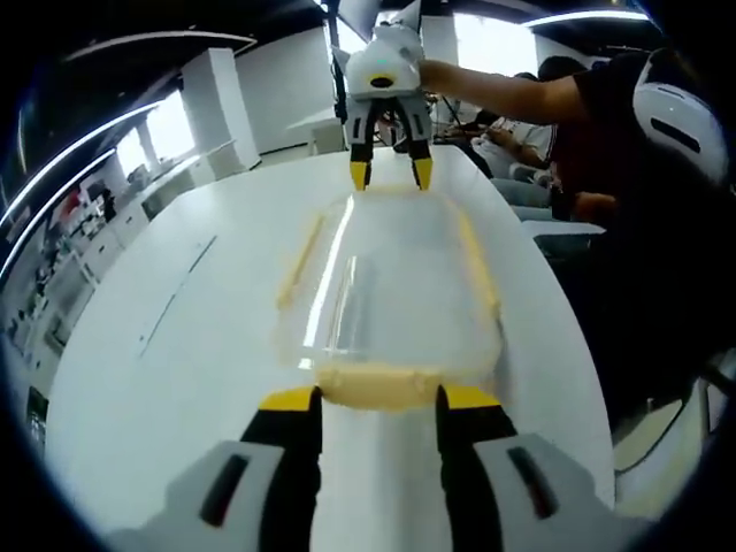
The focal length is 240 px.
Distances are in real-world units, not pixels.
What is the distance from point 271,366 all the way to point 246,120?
189.40 inches

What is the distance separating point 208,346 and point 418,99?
1.250ft

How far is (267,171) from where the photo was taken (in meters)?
0.700

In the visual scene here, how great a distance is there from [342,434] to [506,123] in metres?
1.566

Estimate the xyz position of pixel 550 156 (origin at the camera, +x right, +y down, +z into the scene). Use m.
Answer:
(0.923, -0.616, 0.904)

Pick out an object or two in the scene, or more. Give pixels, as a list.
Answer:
- box (391,293)

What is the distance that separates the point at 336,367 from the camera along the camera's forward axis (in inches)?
4.57

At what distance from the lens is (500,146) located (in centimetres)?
106.7

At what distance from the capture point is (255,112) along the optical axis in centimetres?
361.0

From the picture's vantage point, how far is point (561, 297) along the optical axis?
221 millimetres

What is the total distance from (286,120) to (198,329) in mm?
4921

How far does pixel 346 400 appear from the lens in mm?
110

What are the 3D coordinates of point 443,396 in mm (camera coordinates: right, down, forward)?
(31, 53, 94)

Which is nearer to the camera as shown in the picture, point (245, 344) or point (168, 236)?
point (245, 344)

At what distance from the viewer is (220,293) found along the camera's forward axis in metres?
0.298

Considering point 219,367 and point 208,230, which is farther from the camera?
point 208,230

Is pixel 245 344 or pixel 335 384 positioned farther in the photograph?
pixel 245 344

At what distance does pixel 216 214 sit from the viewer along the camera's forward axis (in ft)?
1.693
